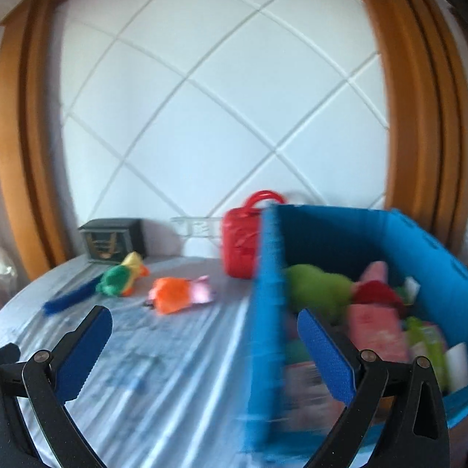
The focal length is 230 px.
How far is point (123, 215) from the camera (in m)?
0.96
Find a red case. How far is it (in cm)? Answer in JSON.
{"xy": [241, 223], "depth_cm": 69.1}
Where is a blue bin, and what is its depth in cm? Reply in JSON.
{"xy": [338, 240], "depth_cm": 56.2}
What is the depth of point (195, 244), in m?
0.94
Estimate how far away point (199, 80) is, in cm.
66.3
